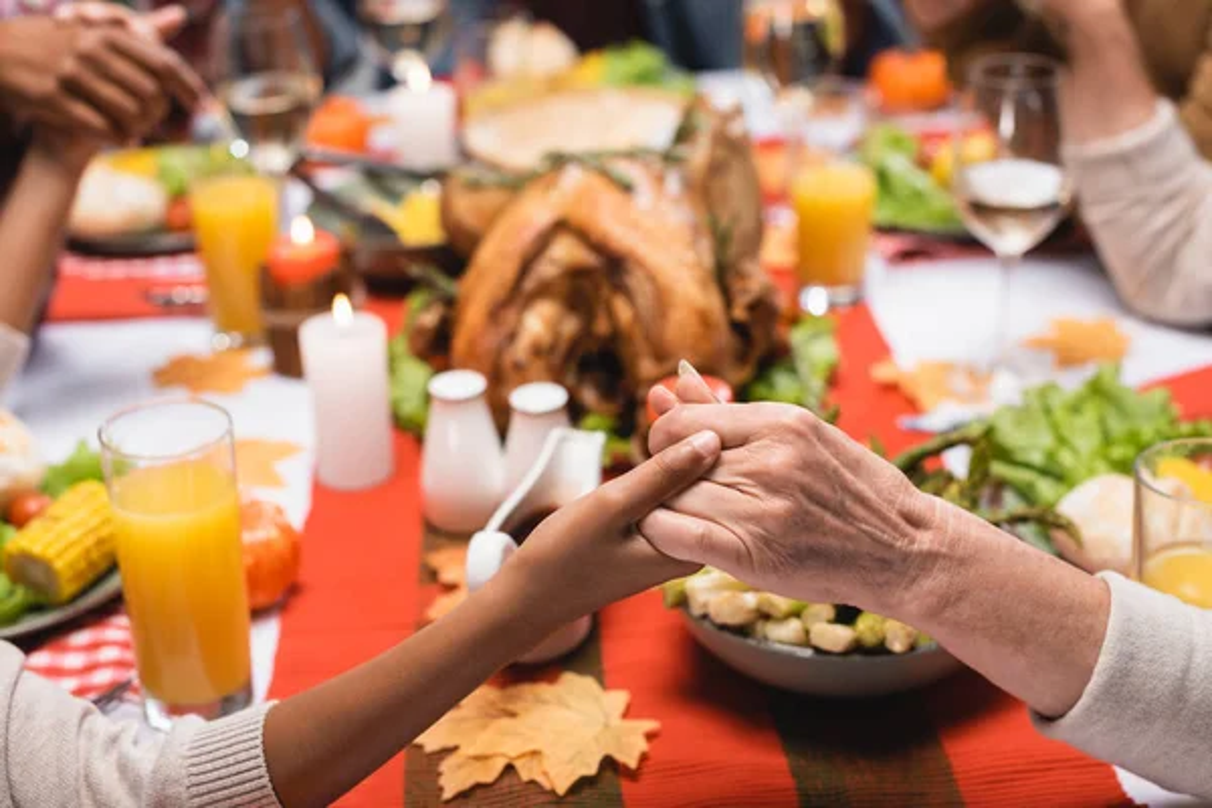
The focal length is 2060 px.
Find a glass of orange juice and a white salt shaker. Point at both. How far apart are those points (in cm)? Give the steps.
Glass of orange juice: at (182, 554), depth ~ 100.5 cm
White salt shaker: at (461, 455), depth ~ 115.6 cm
Offset across the image ~ 13.3 cm
Depth offset = 115.6 - 100.5 = 15.1 cm
Distance = sqrt(offset across the image**2 + depth offset**2) = sqrt(13.3**2 + 15.1**2) = 20.1 cm
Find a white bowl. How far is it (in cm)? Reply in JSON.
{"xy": [823, 665], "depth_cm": 97.9}
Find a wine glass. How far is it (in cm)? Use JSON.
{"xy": [1008, 166], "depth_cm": 129.4}
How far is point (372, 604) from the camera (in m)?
1.11
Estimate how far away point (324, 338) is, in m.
1.22
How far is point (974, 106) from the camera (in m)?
1.30
